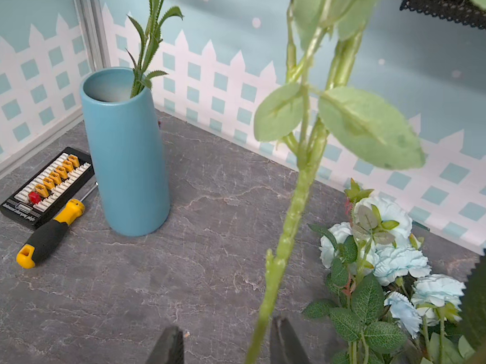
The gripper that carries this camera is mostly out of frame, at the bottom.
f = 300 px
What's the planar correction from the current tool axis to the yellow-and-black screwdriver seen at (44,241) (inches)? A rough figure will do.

left 9 in; down 6 in

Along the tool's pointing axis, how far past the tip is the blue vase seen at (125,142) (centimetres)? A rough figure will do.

26 cm

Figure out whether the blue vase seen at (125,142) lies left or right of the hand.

left

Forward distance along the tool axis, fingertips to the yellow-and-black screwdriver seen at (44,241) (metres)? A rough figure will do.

0.26 m

